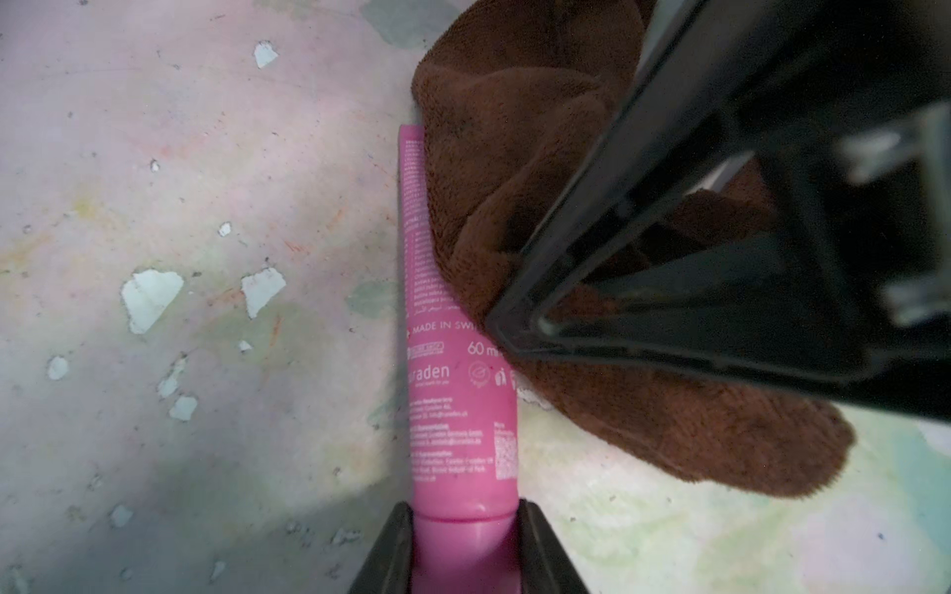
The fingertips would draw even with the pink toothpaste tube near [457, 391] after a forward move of 1.0cm.
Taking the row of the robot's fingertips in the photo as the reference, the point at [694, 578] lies below it.
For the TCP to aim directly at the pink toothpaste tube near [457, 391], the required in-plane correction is 0.2cm to the left and 3.0cm up.
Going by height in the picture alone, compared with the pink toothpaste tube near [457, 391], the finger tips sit lower.
